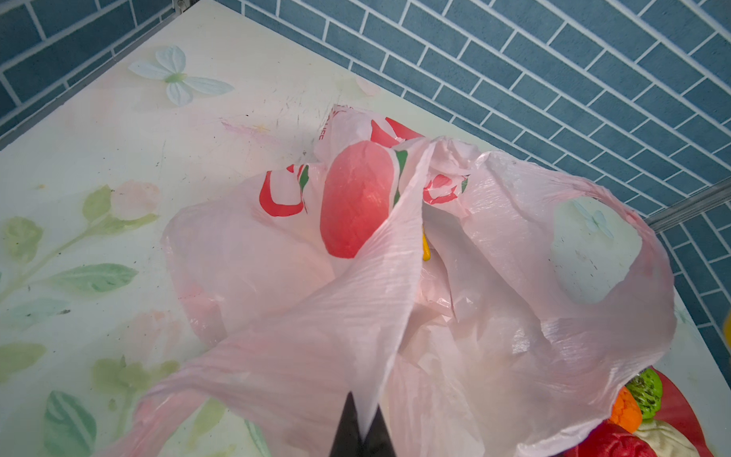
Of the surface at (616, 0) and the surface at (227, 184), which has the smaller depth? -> the surface at (227, 184)
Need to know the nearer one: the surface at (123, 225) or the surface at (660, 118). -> the surface at (123, 225)
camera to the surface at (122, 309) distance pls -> 21.2 centimetres
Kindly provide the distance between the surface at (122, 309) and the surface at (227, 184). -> 15.4 centimetres
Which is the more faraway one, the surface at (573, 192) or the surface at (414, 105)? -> the surface at (414, 105)
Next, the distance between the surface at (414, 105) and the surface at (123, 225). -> 52.3 centimetres
